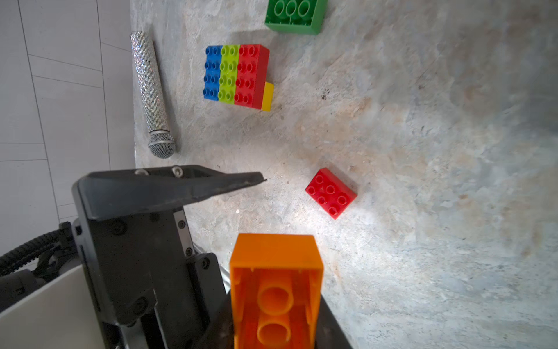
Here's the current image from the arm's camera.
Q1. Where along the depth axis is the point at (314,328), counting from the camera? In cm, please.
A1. Around 7.2 cm.

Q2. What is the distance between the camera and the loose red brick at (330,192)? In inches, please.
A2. I'd say 8.6 in.

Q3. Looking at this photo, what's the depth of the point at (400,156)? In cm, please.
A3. Depth: 19.4 cm.

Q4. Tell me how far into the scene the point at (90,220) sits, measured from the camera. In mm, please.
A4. I'd estimate 105 mm.

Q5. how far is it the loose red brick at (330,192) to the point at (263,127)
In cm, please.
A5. Best guess: 13.9 cm.

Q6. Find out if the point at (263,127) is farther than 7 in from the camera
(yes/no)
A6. Yes.

